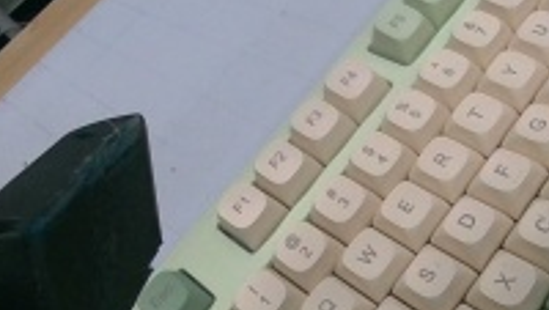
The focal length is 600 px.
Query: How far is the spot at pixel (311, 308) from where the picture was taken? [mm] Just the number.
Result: 168
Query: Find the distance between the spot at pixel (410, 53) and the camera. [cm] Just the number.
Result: 20.9
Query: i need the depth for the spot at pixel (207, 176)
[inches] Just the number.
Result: 10.6
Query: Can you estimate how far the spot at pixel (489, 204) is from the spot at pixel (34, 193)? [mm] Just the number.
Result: 127
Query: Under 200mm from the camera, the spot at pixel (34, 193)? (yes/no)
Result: Yes.
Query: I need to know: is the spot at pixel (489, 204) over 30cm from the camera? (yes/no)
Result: No.
